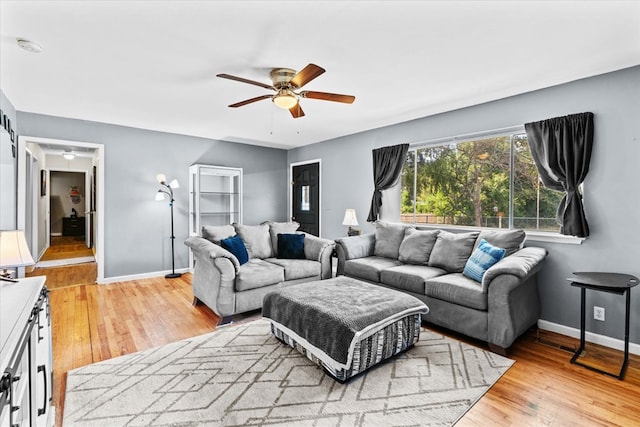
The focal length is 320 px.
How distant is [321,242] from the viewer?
4285 mm

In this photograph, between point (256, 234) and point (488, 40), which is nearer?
point (488, 40)

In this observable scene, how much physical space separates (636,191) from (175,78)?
14.2ft

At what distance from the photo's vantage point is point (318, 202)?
20.7 ft

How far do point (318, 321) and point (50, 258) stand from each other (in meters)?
7.04

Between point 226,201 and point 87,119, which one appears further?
point 226,201

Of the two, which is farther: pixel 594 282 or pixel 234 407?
pixel 594 282

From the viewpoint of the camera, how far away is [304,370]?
2447 millimetres

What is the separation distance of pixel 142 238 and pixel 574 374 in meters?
5.68

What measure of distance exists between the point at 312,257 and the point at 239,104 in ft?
6.89

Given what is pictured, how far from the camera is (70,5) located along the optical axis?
2.02 meters

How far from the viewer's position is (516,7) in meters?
2.04

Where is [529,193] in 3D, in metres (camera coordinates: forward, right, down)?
(3.53, 2.30, -0.22)

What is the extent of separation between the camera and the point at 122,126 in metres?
5.05

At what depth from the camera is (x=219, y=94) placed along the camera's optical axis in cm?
365

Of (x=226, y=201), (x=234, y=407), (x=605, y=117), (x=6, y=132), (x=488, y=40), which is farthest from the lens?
(x=226, y=201)

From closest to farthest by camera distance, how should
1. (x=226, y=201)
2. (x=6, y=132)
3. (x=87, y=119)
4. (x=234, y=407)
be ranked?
1. (x=234, y=407)
2. (x=6, y=132)
3. (x=87, y=119)
4. (x=226, y=201)

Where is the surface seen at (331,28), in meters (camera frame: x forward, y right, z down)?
(2.29, 0.08, -1.31)

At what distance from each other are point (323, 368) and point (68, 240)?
10.0m

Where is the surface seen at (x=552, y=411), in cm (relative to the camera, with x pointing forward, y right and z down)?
(201, 145, 124)

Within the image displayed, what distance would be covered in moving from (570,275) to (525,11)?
2469mm

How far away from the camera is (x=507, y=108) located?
3.63 metres

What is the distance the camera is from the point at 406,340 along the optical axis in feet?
8.70
